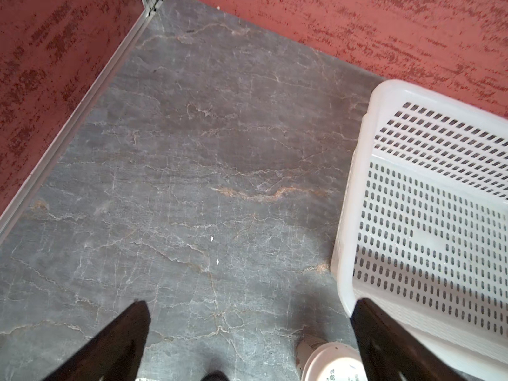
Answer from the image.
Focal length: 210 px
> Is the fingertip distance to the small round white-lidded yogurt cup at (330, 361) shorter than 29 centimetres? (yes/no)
yes
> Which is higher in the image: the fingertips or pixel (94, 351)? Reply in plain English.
In the image, the fingertips appear higher than pixel (94, 351).
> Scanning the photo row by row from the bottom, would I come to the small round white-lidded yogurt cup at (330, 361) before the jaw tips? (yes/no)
Yes.
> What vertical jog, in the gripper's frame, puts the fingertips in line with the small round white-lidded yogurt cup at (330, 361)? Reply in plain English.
The up/down move of the end effector in its own frame that lines it up with the small round white-lidded yogurt cup at (330, 361) is 13.2 centimetres down.
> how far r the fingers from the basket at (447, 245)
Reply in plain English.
The distance separating the basket at (447, 245) from the fingertips is 36.7 centimetres.
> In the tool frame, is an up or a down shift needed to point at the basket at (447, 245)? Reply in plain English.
In the tool frame, the vertical direction toward the basket at (447, 245) is down.
